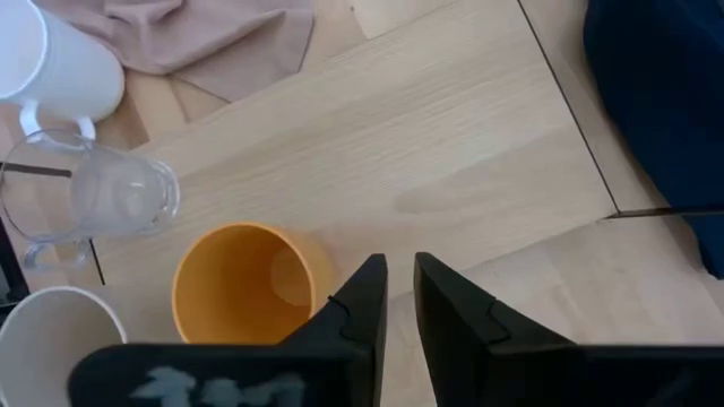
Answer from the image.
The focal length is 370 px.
Input: What planar nudge makes the fingers point straight at the orange cup at pixel 244,282?
Output: 94 mm to the left and 84 mm down.
Input: How far back from the lens is the orange cup at pixel 244,282?
Output: 256 mm.
